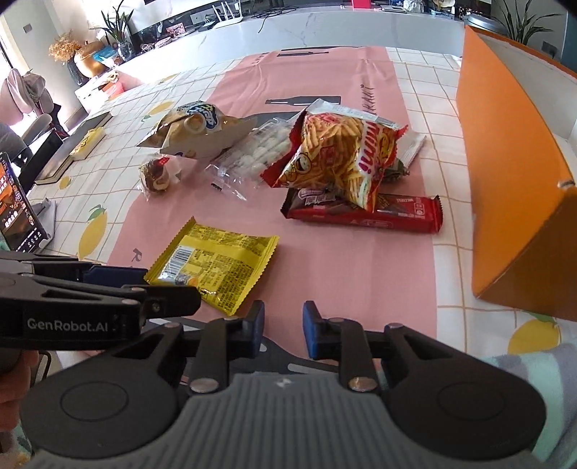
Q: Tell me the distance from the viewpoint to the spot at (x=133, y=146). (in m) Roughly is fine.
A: 0.35 meters
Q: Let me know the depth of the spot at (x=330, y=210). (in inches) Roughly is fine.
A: 8 inches
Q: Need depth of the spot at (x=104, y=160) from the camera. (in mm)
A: 350 millimeters
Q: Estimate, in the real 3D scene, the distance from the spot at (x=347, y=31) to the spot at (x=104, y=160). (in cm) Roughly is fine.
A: 151 centimeters
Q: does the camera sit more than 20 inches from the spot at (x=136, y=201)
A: no
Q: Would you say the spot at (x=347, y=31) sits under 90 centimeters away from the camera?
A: no
